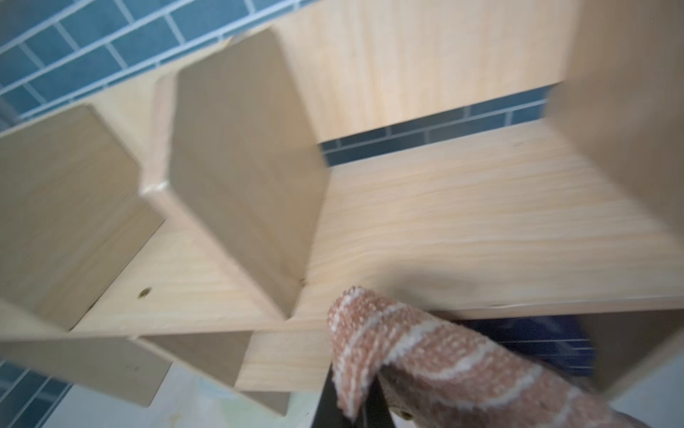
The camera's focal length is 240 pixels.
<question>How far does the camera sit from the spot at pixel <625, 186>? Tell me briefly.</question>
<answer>Around 12.8 cm.</answer>
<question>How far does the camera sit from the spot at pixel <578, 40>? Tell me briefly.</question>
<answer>Around 14.8 cm.</answer>
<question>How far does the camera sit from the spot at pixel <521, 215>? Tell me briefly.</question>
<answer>Around 13.9 cm.</answer>
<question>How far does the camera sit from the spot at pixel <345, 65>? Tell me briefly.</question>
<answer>Around 17.2 cm.</answer>
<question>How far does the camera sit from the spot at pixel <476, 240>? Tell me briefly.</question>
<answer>Around 13.5 cm.</answer>
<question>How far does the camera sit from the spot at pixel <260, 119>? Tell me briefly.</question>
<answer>Around 13.6 cm.</answer>
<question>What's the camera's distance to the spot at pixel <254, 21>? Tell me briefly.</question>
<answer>About 33.4 cm.</answer>
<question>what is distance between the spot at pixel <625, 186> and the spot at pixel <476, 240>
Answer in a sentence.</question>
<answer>They're about 8.1 cm apart.</answer>
